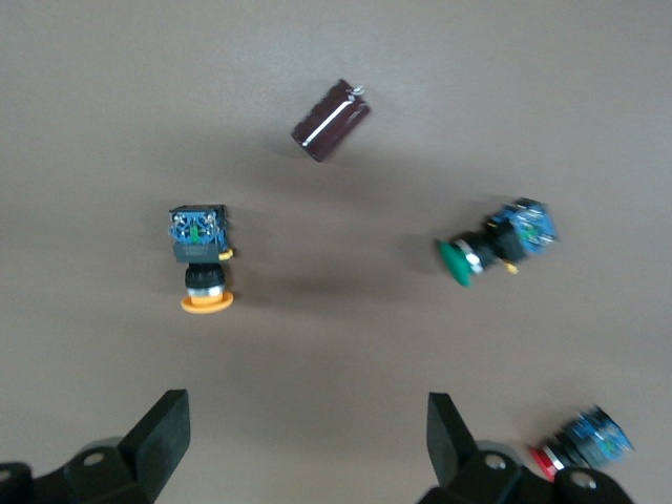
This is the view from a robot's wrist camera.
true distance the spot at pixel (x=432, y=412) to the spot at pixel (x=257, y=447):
300 mm.
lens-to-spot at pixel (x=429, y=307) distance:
341 mm.
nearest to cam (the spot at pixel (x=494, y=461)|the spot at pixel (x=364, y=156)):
The spot at pixel (x=494, y=461).
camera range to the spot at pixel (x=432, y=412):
140 mm.
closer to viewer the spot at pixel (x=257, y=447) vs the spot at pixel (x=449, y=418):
The spot at pixel (x=449, y=418).
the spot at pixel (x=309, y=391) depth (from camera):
367 mm.
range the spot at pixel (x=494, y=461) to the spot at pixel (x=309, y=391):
281 mm.
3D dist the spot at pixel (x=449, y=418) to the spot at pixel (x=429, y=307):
218 mm.
